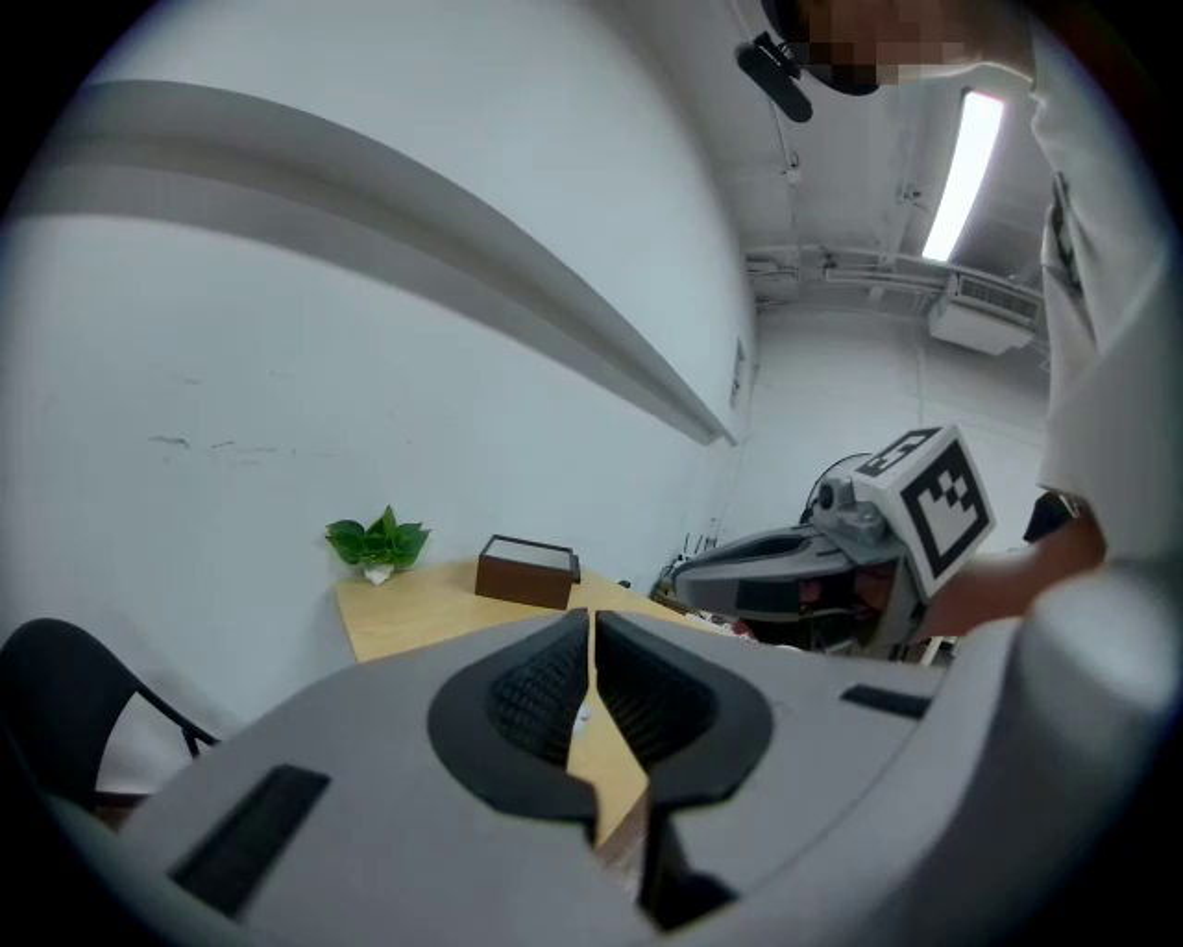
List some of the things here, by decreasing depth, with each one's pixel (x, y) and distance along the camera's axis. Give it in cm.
1. brown wooden box: [511, 568], 55.3 cm
2. green potted plant: [389, 546], 47.7 cm

